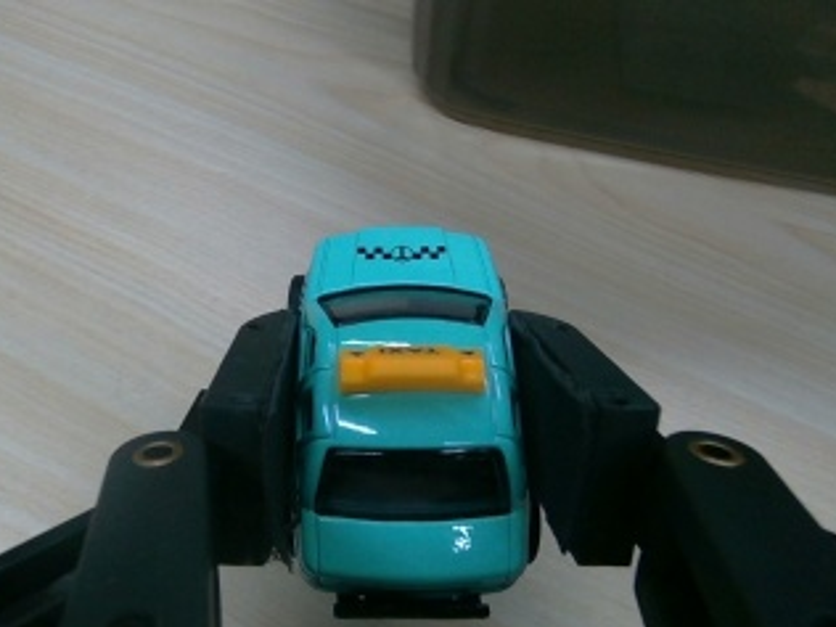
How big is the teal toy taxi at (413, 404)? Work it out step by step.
Actual size ≈ 5.7 cm
Opposite edges: (411, 228), (416, 596)
Apparent size = √((416 − 411)² + (596 − 228)²) = 368 px
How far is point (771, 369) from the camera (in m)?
0.159
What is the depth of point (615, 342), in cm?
16.2
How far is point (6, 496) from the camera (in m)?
0.136
